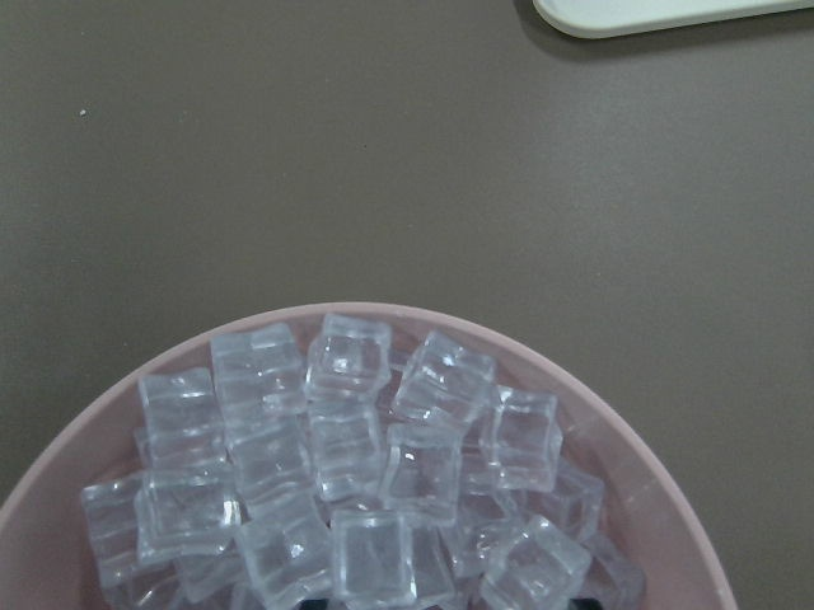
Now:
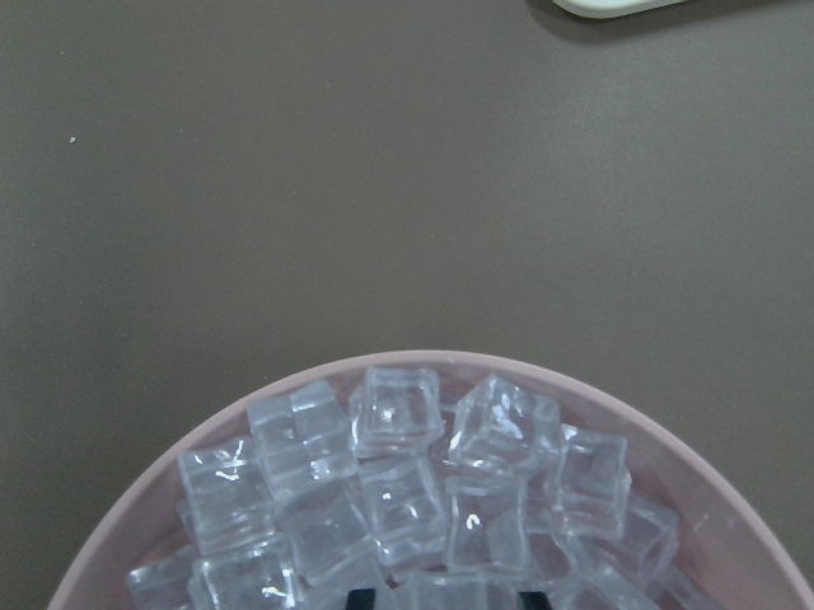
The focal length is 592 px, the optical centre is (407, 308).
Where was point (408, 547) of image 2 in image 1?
[348, 485]
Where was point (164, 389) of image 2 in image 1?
[143, 348]
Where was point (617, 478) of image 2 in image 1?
[547, 433]
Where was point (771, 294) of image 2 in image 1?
[728, 303]
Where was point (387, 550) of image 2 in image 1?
[326, 486]
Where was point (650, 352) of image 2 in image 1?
[608, 349]
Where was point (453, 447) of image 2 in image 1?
[398, 396]
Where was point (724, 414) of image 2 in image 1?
[674, 412]
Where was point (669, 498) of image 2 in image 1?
[598, 462]
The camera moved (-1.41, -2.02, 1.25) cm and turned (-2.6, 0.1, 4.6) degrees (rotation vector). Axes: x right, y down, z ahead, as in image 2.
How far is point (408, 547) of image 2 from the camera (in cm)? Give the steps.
In image 1: (348, 485)
Lens distortion: small
Without the rotation = (348, 485) rotated by (2.6, -0.1, -4.6) degrees = (361, 460)
Parallax in y = 460 - 547 = -87 px
Pixels from centre = 460 - 308 = 152 px
Depth = (focal length * move down - pixels from centre * move ahead) / parallax = (592 * (-2.02) - 152 * 1.25) / (-87) = (-1195.84 - 190) / (-87) = -1385.84 / (-87) = 15.9 cm
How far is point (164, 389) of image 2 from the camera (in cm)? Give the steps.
In image 1: (143, 348)
Lens distortion: small
Without the rotation = (143, 348) rotated by (2.6, -0.1, -4.6) degrees = (145, 342)
Parallax in y = 342 - 389 = -47 px
Pixels from centre = 342 - 308 = 34 px
Depth = (focal length * move down - pixels from centre * move ahead) / parallax = (592 * (-2.02) - 34 * 1.25) / (-47) = (-1195.84 - 42.5) / (-47) = -1238.34 / (-47) = 26.3 cm
